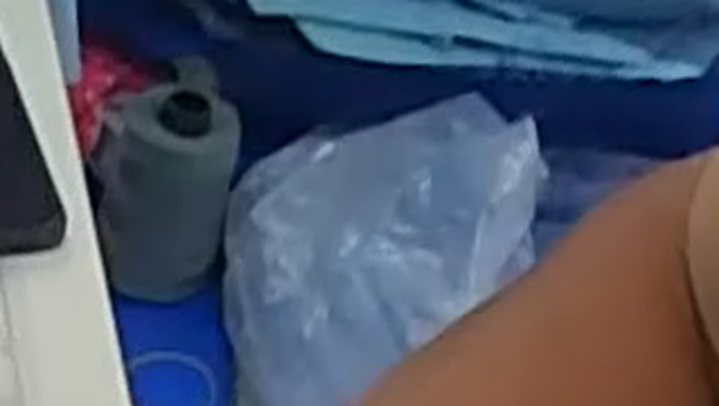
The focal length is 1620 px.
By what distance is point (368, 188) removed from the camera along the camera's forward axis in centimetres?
80.9

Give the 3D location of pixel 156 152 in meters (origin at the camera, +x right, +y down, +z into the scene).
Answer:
(-0.102, -0.026, 0.820)

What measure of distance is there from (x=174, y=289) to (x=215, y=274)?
0.02m

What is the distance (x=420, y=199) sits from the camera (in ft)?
2.62

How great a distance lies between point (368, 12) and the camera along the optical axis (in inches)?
36.69

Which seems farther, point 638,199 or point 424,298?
point 424,298

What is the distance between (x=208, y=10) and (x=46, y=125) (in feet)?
1.47

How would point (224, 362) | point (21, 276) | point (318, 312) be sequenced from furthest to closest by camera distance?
point (224, 362), point (318, 312), point (21, 276)

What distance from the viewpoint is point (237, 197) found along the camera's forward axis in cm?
83.3

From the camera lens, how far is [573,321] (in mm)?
398

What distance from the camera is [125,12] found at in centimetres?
95.8

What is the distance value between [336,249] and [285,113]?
144mm

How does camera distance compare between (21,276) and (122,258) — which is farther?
(122,258)

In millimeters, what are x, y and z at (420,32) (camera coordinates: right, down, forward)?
(35, -99, 939)

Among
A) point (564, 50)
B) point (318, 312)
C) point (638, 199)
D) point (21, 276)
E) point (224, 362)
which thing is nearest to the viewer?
point (638, 199)

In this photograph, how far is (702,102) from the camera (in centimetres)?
100.3

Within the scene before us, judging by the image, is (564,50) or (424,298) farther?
(564,50)

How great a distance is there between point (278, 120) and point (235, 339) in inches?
5.06

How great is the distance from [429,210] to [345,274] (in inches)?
2.20

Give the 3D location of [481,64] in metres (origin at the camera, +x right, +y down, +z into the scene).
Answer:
(0.072, -0.082, 0.951)

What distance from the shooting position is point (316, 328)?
0.76m

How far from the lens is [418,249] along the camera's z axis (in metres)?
0.78

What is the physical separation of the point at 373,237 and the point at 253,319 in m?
0.07
